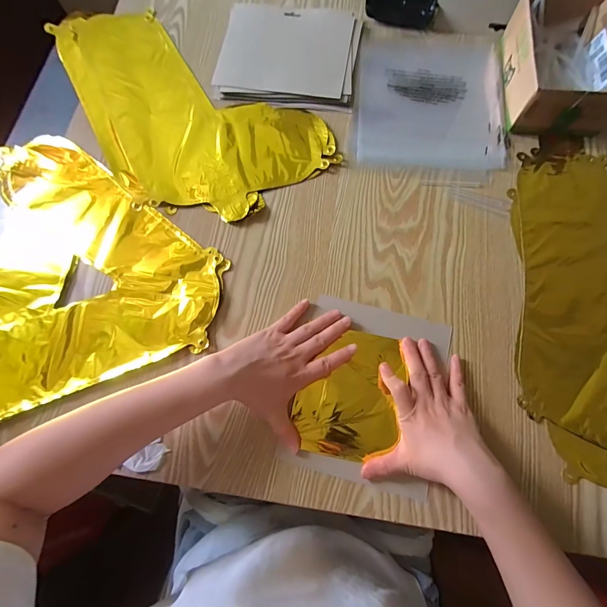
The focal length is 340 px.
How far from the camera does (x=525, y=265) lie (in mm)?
419

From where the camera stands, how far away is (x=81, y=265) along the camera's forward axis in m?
0.449

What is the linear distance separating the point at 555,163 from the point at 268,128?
16.02 inches

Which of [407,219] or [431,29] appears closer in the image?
[407,219]

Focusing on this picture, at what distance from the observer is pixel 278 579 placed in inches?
10.72

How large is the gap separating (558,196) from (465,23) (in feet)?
1.093

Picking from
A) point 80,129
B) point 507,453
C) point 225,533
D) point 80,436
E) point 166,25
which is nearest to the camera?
point 80,436

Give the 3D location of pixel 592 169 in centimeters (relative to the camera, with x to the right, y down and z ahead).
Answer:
(39.8, -18.4, 44.8)

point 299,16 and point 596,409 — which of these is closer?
point 596,409

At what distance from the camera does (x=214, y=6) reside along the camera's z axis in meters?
0.579

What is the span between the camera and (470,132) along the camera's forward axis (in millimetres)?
478

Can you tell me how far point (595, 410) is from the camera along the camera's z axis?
358 millimetres

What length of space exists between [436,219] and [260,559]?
42.0cm

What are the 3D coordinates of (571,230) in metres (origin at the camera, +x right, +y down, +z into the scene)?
(0.347, -0.095, 0.422)

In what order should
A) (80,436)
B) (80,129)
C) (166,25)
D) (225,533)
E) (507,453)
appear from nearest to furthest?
(80,436)
(507,453)
(225,533)
(80,129)
(166,25)

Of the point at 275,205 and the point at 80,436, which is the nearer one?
the point at 80,436

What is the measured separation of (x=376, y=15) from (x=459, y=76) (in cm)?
17.7

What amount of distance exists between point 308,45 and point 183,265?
409 millimetres

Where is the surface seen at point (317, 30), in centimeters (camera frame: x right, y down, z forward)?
(2.4, -43.5, 54.3)

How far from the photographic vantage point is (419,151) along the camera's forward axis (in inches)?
18.71

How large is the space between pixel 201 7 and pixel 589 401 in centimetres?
81.1

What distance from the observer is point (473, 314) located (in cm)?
40.3

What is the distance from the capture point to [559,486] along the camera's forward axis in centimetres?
34.2
